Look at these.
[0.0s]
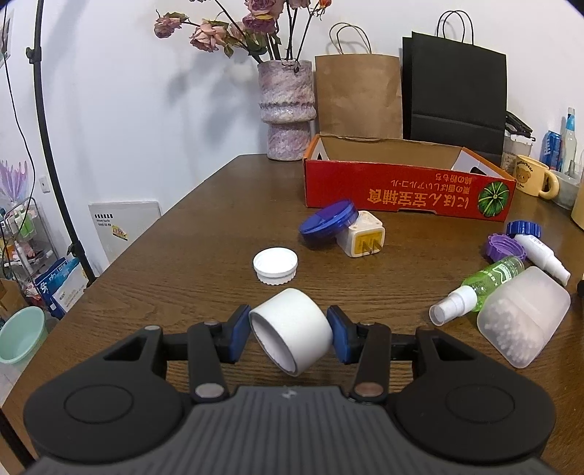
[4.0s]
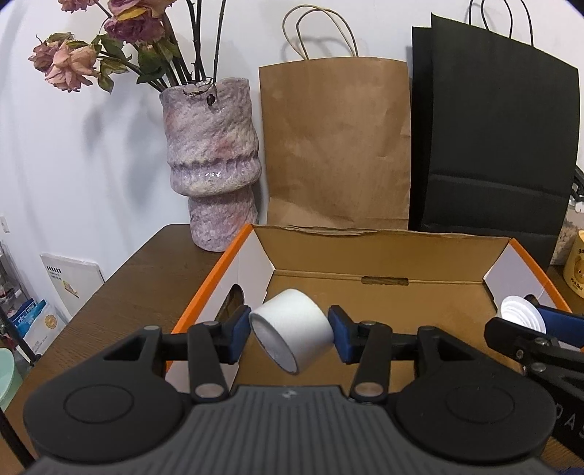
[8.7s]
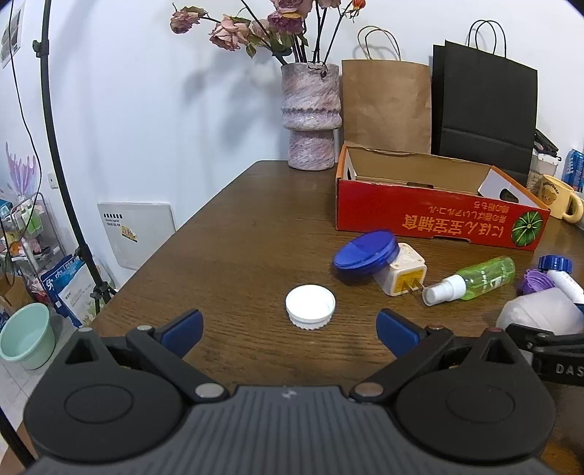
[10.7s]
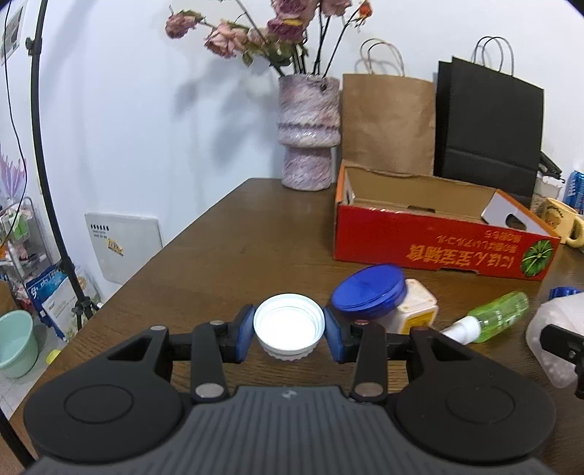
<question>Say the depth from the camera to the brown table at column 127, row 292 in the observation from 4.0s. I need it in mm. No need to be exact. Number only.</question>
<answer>314</answer>
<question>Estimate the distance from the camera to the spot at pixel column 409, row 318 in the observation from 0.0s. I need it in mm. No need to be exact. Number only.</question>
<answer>200</answer>
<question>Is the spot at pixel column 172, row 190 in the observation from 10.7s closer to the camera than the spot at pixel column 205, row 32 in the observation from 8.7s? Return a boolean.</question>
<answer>False</answer>
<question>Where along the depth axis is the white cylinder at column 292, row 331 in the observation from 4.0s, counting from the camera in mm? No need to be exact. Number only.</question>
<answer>121</answer>
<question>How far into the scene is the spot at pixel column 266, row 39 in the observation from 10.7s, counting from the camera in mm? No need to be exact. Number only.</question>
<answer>429</answer>
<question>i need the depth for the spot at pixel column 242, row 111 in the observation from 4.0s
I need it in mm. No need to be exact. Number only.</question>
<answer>313</answer>
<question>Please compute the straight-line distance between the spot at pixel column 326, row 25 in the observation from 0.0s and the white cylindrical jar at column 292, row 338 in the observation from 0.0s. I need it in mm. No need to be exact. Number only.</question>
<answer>718</answer>
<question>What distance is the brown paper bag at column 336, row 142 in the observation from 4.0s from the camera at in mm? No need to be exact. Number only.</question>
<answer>331</answer>
